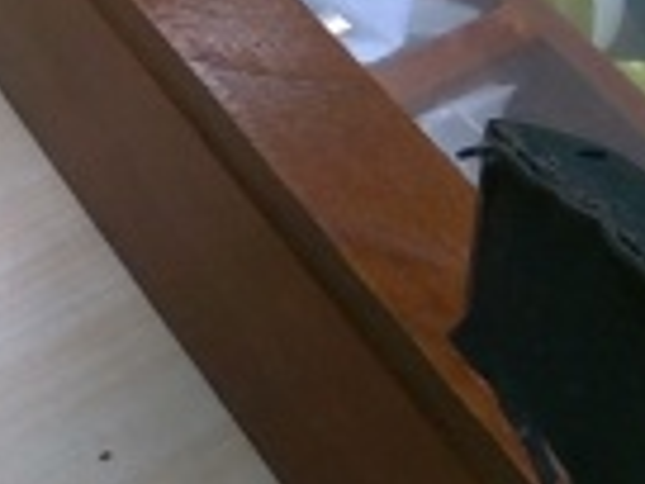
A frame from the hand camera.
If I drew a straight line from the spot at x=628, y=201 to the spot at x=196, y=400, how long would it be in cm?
10.9 cm
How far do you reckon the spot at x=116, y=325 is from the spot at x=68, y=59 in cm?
4.8 cm
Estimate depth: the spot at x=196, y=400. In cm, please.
18.2 cm
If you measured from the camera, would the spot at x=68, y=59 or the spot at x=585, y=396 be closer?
The spot at x=585, y=396
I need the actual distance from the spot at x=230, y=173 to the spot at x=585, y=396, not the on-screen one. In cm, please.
7.2 cm
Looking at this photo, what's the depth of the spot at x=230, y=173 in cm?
14.7 cm
